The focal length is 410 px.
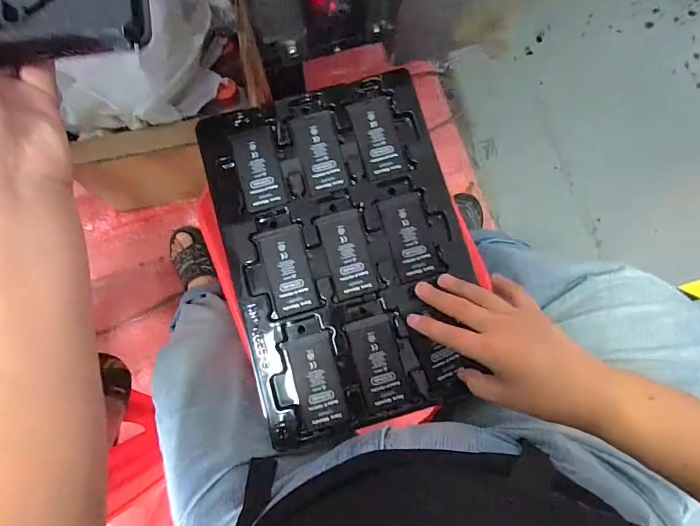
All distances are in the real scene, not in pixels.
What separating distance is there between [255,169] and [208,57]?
0.406 meters

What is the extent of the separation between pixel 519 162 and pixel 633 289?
627 millimetres

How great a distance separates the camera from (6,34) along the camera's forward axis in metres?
0.220

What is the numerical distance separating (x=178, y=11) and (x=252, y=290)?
515mm

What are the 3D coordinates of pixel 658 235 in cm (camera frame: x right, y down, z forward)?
(74.2, -6.6, 98.6)

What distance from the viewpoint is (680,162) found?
998mm

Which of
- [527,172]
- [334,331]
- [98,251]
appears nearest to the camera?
[334,331]

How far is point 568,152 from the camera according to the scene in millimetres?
996

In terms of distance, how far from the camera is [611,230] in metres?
0.971

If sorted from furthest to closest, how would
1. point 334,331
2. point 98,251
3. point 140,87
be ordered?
point 98,251, point 140,87, point 334,331

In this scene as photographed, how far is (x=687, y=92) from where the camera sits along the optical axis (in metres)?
1.023

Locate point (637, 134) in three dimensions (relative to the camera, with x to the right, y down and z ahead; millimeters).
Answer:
(706, -315, 1007)

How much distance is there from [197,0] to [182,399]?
602 mm

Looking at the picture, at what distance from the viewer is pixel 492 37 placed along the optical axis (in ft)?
3.434

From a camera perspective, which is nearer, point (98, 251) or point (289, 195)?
point (289, 195)

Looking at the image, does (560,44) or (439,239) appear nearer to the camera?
(439,239)

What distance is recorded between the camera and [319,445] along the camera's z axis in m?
0.374

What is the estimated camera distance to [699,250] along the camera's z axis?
99.0cm

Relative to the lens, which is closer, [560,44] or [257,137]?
[257,137]

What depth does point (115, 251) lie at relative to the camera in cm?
93.3

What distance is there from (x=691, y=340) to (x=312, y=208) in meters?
0.425

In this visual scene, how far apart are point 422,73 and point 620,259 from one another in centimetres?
64.9

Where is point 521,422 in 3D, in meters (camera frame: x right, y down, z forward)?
(0.156, 0.146, 0.375)
